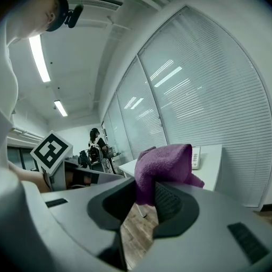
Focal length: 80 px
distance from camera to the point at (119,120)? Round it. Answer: 216 centimeters
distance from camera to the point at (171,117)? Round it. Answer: 89 centimeters
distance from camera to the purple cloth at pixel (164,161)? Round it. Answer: 9 centimeters
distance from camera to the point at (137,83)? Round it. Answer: 124 centimeters
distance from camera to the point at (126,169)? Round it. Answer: 68 centimeters
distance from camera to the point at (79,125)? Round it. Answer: 405 centimeters
